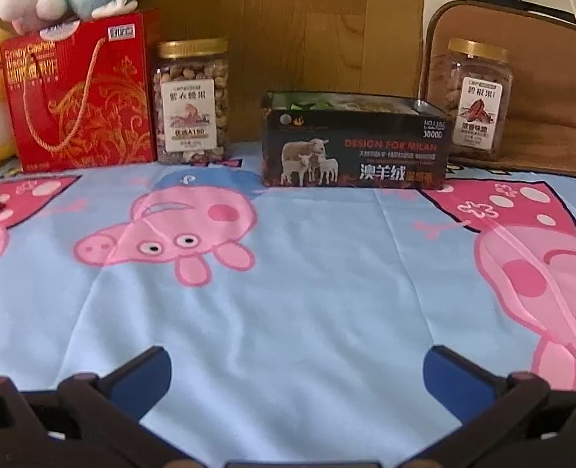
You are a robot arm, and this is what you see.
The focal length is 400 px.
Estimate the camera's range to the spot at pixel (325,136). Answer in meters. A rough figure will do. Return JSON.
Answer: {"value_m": 0.38}
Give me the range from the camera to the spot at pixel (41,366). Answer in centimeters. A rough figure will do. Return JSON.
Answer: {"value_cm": 20}
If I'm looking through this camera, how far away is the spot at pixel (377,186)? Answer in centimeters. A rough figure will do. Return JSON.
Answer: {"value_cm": 41}
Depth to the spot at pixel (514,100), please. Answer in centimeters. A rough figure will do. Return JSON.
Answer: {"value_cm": 55}
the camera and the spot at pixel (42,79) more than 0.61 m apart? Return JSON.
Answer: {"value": false}
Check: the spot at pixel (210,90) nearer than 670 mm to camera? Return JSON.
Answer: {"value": true}
